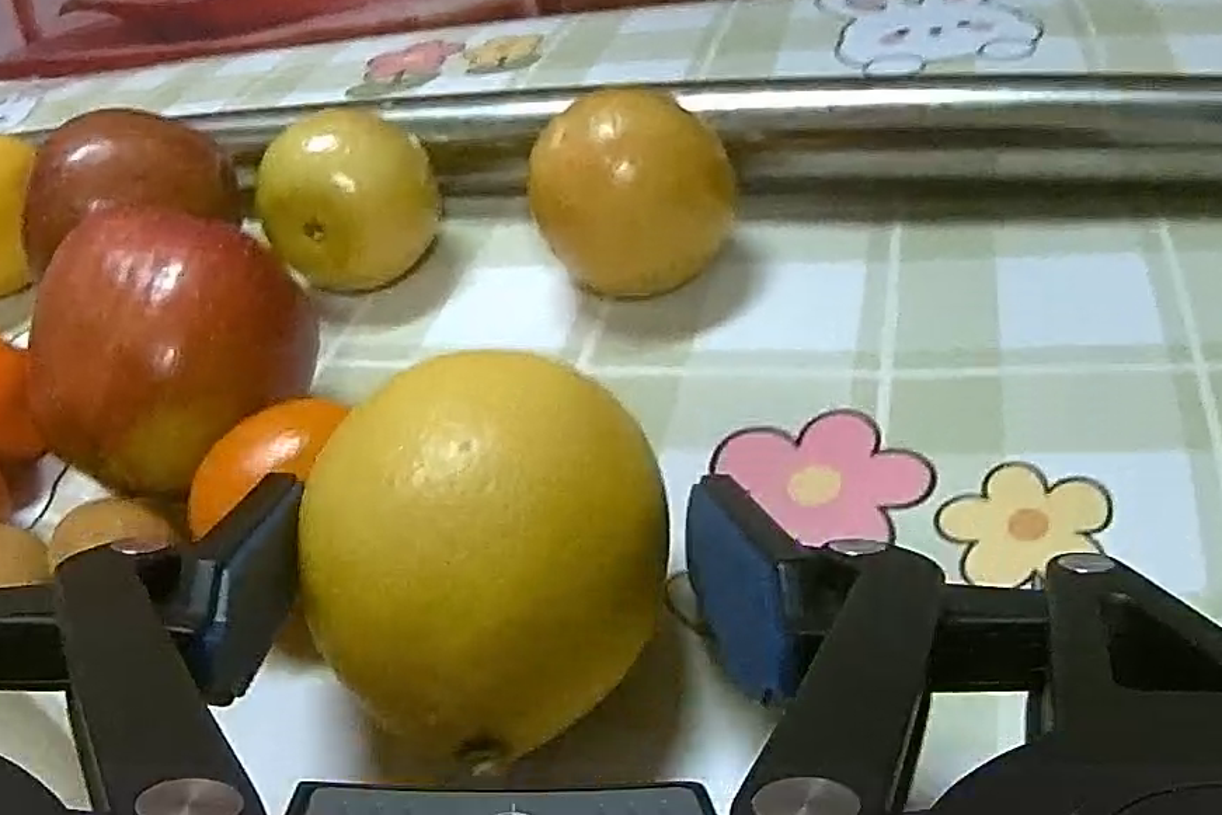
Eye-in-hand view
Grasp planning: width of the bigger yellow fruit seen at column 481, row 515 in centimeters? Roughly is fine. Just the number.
5
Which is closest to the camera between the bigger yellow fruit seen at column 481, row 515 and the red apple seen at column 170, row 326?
bigger yellow fruit
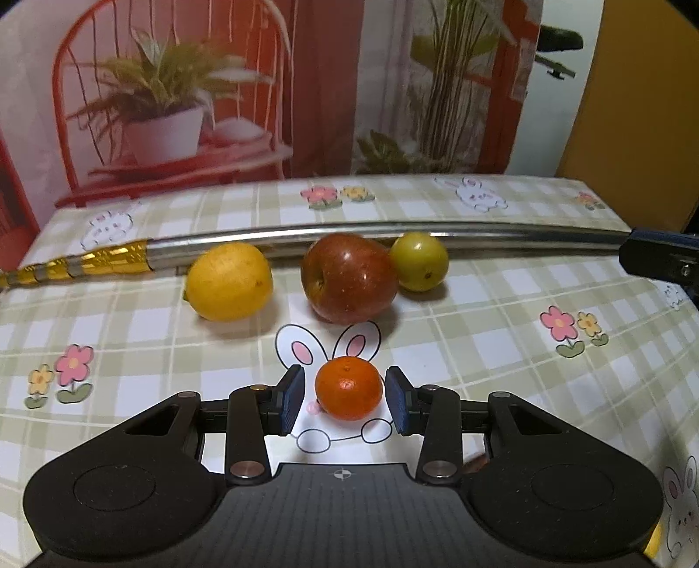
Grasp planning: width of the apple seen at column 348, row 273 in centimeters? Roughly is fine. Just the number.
6
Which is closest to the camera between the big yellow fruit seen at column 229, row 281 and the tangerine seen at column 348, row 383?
tangerine
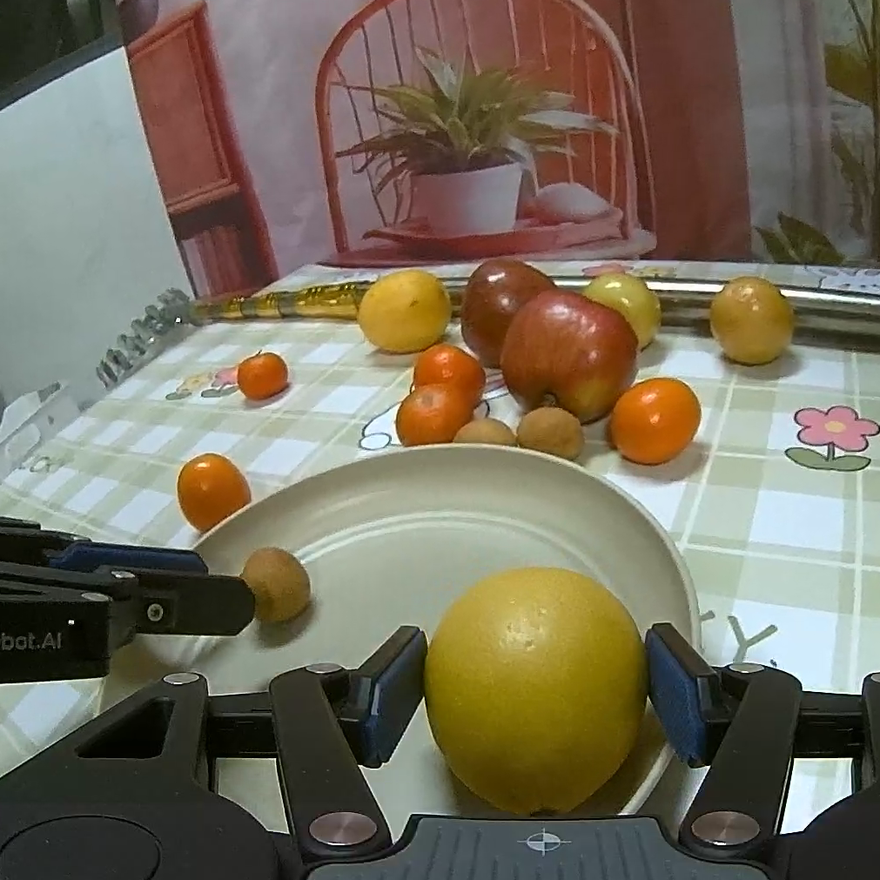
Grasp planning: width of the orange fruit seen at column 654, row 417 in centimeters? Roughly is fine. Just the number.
4
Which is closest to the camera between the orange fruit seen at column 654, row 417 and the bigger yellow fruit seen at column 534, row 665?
bigger yellow fruit
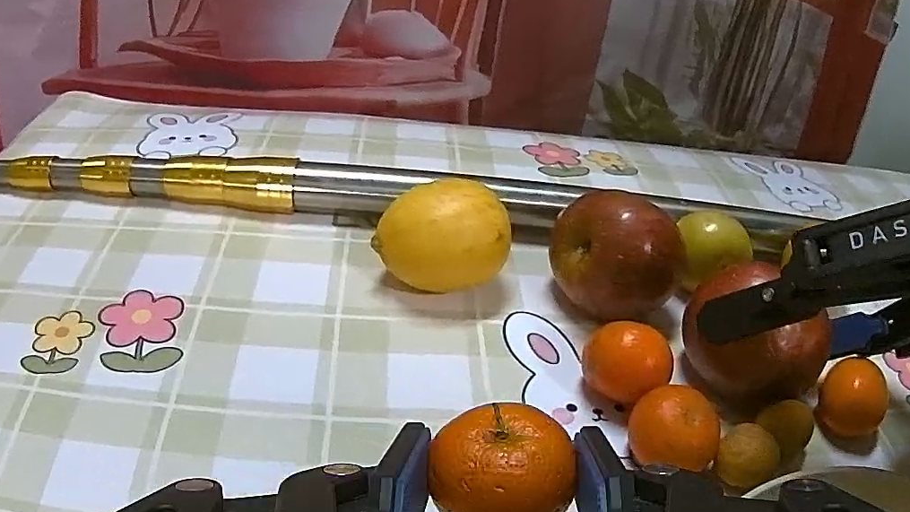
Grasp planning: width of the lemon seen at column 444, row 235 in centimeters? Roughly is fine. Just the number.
6
